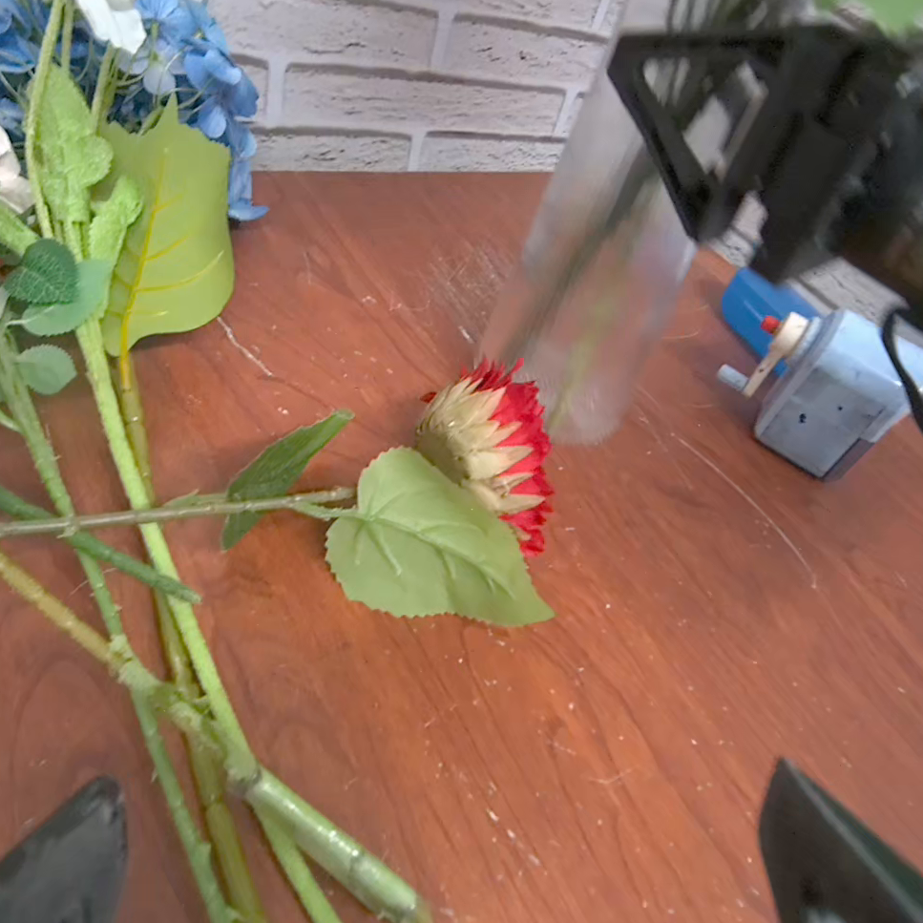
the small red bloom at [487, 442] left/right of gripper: right
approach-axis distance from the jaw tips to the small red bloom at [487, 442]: 0.176 m
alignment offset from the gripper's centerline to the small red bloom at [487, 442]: 0.016 m right, 0.038 m down
